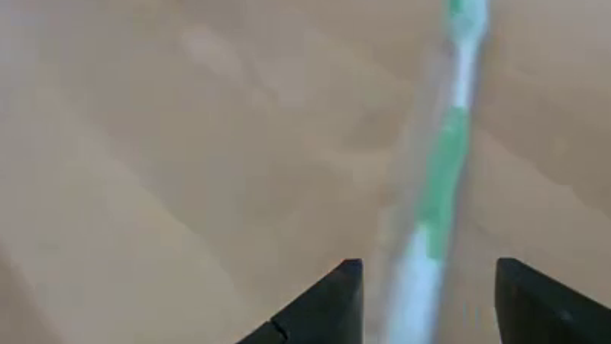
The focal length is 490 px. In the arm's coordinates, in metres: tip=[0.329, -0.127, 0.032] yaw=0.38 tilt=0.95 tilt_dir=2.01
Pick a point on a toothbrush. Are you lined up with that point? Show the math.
Toothbrush: at (416, 285)
Going straight down, the gripper lands at: (427, 332)
Gap right in the image ≈ -0.003 m
Gap up in the image ≈ 0.014 m
Image right, in the arm's axes = (cos(yaw), sin(yaw)) = (cos(0.38), sin(0.38)) = (0.929, 0.371)
Image up, in the arm's axes = (-sin(yaw), cos(yaw)) = (-0.371, 0.929)
Move = gap right × image right + gap up × image up = -0.003 × (0.929, 0.371) + 0.014 × (-0.371, 0.929) = (-0.008, 0.012) m
Goal = tip + move = (0.329, -0.127) + (-0.008, 0.012) = (0.321, -0.115) m
Length of the move = √((-0.008)² + 0.012²) = 0.014 m
Lined up (within 0.02 m)? 0.014 < 0.02, so yes
